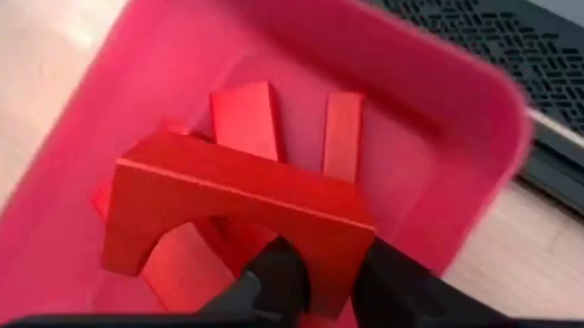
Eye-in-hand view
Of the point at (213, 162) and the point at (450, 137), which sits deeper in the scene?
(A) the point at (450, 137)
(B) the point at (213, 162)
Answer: A
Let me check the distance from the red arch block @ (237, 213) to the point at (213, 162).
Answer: 2 centimeters.
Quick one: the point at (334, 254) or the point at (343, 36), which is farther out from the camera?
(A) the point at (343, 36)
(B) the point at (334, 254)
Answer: A
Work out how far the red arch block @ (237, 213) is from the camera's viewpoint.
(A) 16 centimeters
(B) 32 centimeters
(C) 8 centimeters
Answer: C
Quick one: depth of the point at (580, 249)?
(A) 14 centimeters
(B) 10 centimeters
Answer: A
